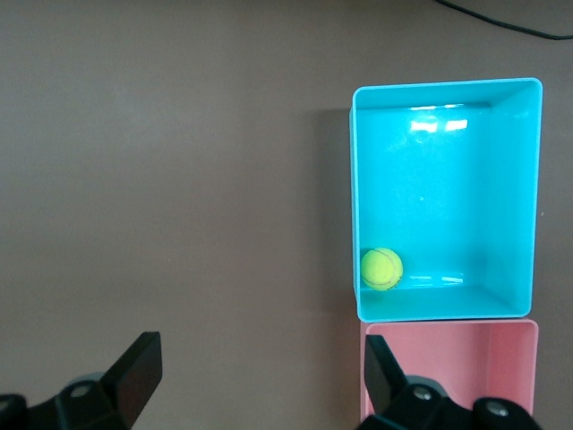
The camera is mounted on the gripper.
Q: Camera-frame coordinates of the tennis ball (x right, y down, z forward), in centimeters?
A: (14.0, 7.9, 51.6)
